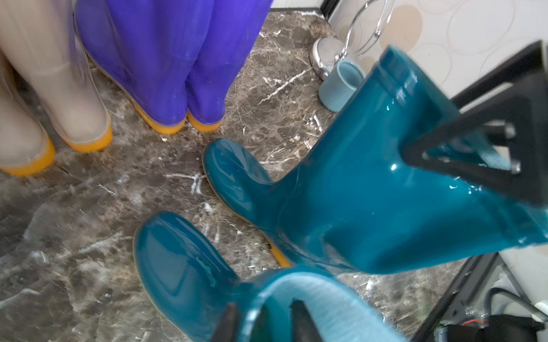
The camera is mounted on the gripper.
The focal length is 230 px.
Between pixel (x=518, y=212) and pixel (x=72, y=235), what's closest to the camera?

pixel (x=518, y=212)

Judging from the image, how far is pixel (x=518, y=212) from pixel (x=72, y=235)?

42.2 cm

Which one's further back, pixel (x=357, y=228) or pixel (x=121, y=290)?

pixel (x=121, y=290)

Calculate the distance from pixel (x=229, y=164) to pixel (x=306, y=55).

38.8 cm

Give the depth of pixel (x=306, y=55) relative to the camera.

58.5 cm

Looking at this photo, what's the depth of pixel (x=240, y=180)?

31.9 cm

How far off is pixel (x=229, y=164) from whoever took this picture?

33.0 cm

How far is pixel (x=121, y=290) located from pixel (x=240, y=180)?

19.1 cm

